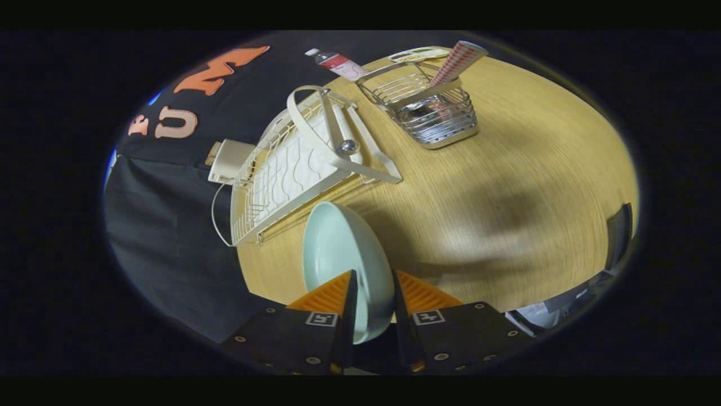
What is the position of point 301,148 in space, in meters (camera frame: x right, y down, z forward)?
(-0.132, -0.146, 0.342)

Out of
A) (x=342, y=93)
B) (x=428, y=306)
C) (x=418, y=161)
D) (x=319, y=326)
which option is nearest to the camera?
(x=319, y=326)

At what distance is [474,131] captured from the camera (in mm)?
149

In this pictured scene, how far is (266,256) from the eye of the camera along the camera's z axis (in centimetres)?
39.6

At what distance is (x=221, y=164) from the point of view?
0.465 meters

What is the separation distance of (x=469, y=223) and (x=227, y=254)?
4.220 feet

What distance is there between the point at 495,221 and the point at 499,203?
18 mm

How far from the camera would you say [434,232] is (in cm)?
17.3

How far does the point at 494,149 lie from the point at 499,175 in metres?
0.031

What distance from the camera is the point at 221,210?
0.973 meters

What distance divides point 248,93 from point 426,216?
31.47 inches

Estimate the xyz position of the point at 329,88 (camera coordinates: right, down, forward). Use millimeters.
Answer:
(-89, -337, 345)

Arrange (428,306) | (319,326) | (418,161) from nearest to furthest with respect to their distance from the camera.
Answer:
(319,326) < (428,306) < (418,161)

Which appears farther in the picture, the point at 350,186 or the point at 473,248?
the point at 350,186

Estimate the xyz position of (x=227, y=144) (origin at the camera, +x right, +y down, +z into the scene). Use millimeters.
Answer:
(-517, -281, 501)

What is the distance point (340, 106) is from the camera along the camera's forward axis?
11.06 inches

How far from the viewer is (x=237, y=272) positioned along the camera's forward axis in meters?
0.916

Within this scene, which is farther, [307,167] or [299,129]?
[307,167]

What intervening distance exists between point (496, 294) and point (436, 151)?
17.8 centimetres

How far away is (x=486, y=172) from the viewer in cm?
14.4

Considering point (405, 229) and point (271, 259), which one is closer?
point (405, 229)

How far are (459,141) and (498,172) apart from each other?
0.056m

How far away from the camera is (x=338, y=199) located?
0.835 ft
